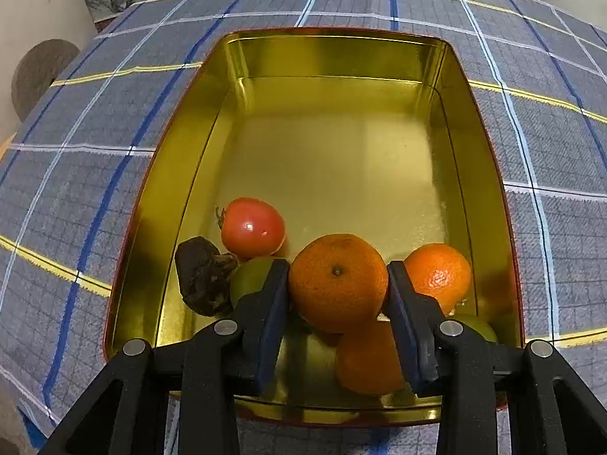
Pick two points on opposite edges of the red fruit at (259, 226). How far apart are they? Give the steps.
Real size ≈ 3.3 cm
Opposite edges: (220, 231), (284, 224)
Size in pixels = √((284 − 220)² + (231 − 224)²) = 64 px
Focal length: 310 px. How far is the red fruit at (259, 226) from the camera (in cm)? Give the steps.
Depth = focal length × real size / size in pixels = 310 × 3.3 / 64 = 16.0 cm
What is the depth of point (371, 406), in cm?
12.4
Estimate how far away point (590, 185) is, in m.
0.194
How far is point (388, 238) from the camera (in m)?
0.174
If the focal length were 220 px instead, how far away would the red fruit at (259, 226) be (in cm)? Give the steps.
Depth = focal length × real size / size in pixels = 220 × 3.3 / 64 = 11.3 cm
